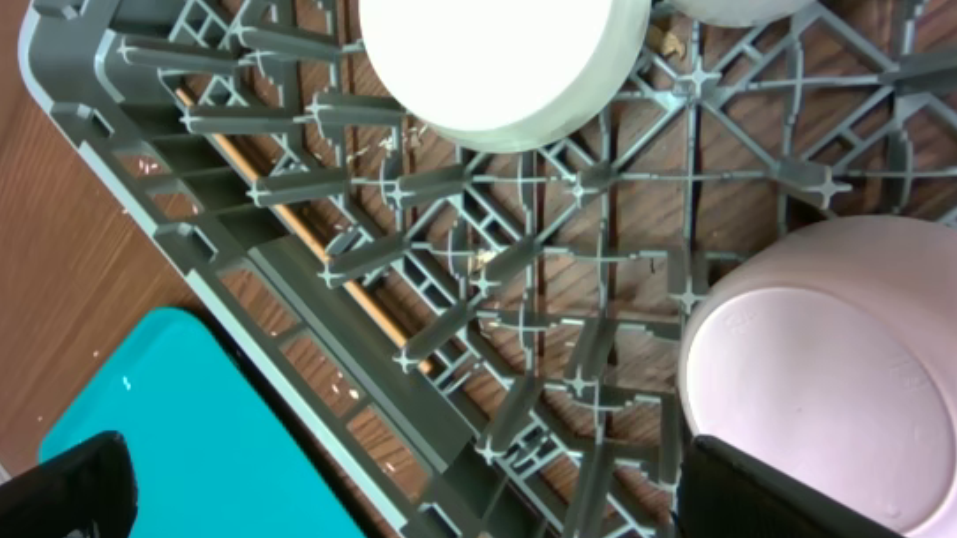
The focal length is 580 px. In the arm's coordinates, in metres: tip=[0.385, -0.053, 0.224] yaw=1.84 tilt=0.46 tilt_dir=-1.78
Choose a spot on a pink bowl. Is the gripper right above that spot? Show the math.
Pink bowl: pixel (827, 378)
Spot straight below the gripper: (583, 236)
Offset right in the picture ≈ 0.088 m
Offset up in the picture ≈ -0.021 m
Picture right, in the arm's axes = (cos(yaw), sin(yaw)) = (cos(1.84), sin(1.84)) = (-0.266, 0.964)
Picture up, in the arm's axes = (-sin(yaw), cos(yaw)) = (-0.964, -0.266)
Move = offset right × picture right + offset up × picture up = 0.088 × (-0.266, 0.964) + (-0.021) × (-0.964, -0.266) = (-0.003, 0.090) m
Goal = tip + move = (0.385, -0.053) + (-0.003, 0.090) = (0.382, 0.037) m
Length of the move = √((-0.003)² + 0.090²) = 0.090 m
Lined up (within 0.02 m)? 0.090 ≥ 0.02, so no
